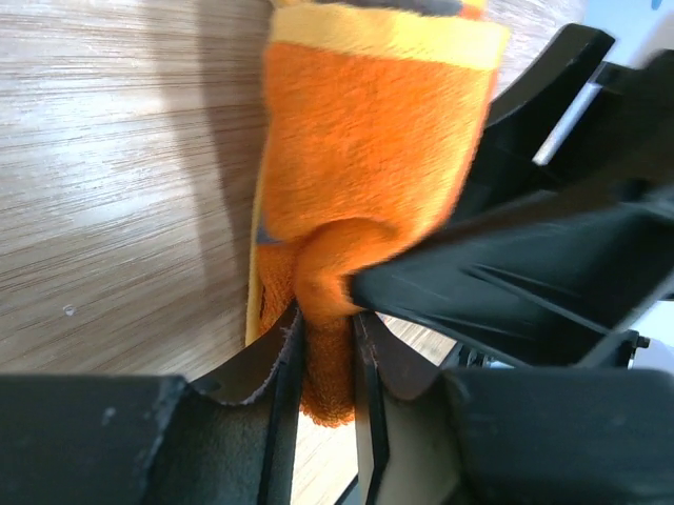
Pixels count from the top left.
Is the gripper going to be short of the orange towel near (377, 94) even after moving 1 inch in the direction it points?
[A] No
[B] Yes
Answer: [A]
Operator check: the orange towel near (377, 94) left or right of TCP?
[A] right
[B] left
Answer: [A]
